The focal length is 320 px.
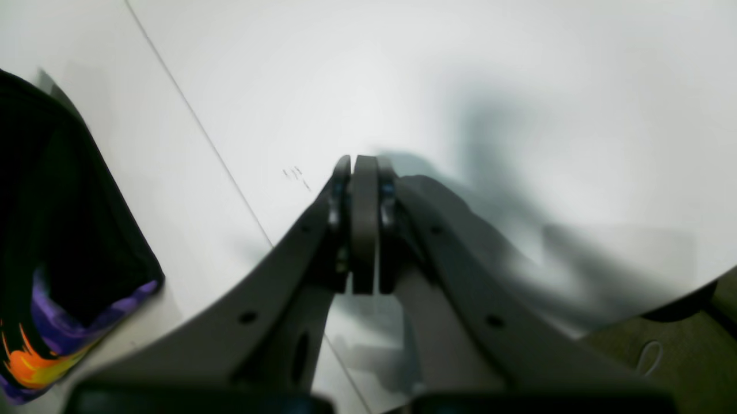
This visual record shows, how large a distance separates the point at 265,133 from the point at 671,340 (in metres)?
0.96

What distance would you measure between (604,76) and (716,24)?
0.108 ft

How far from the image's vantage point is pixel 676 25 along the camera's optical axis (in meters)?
0.10

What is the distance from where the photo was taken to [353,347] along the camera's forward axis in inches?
6.42

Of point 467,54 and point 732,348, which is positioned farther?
point 732,348

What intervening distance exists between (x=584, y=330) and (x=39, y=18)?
14.74 inches

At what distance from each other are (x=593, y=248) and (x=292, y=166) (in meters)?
0.14

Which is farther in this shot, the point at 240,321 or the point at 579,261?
the point at 579,261

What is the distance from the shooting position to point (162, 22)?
0.575 feet

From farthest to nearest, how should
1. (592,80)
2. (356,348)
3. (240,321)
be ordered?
(356,348) → (592,80) → (240,321)

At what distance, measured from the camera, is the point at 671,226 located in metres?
0.11

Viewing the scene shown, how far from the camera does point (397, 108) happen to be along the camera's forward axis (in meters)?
0.14

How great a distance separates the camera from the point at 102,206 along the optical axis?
20.7 centimetres

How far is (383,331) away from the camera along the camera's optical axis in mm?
156

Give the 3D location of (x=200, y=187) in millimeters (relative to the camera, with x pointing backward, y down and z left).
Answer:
(-184, -12, 99)

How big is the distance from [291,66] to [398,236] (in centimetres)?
10.9

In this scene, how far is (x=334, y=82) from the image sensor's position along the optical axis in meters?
0.15

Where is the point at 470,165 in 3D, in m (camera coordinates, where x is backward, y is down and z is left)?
(-0.131, -0.017, -0.042)

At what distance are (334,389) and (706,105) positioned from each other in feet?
0.65

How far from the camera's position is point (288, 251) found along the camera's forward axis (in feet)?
0.25

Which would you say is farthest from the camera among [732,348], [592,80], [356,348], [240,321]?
[732,348]

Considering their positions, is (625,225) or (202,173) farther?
(202,173)

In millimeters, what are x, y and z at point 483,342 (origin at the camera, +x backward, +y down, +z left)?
(-53, 23, -19)
